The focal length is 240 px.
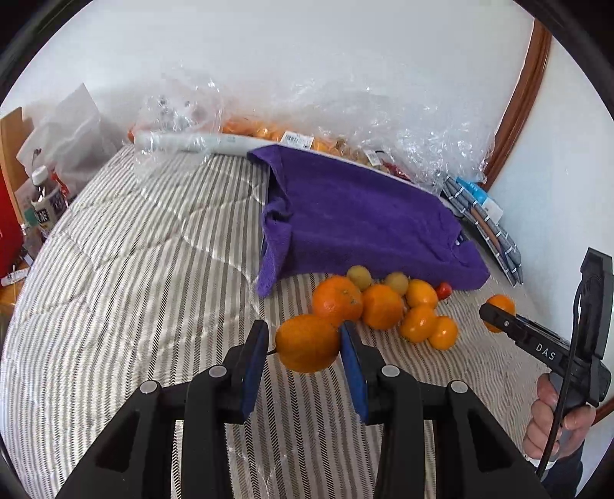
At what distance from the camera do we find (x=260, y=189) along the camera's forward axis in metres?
0.293

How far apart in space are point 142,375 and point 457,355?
0.936 ft

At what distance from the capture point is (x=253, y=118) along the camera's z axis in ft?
1.277

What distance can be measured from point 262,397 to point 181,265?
0.126 m

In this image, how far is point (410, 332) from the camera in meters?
0.190

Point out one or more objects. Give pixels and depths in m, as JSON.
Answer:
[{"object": "purple towel", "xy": [364, 215], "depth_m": 0.307}]

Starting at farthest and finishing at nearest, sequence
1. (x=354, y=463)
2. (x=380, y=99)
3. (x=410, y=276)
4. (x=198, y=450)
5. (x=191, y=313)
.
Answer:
(x=380, y=99)
(x=410, y=276)
(x=191, y=313)
(x=354, y=463)
(x=198, y=450)

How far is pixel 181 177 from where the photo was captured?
0.878 ft

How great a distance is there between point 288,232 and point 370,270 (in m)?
0.093

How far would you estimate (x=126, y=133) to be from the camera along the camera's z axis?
363 mm

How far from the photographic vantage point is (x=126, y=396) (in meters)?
0.102

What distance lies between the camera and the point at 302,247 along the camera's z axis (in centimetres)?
19.7

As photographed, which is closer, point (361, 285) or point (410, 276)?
point (361, 285)

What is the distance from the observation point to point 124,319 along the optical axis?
5.34 inches

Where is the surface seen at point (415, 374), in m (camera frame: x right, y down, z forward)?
(0.098, 0.094, 0.173)

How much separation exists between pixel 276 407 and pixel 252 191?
24.6 centimetres

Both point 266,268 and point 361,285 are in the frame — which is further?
point 361,285

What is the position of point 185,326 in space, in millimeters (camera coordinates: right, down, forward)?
(-85, 44, 152)
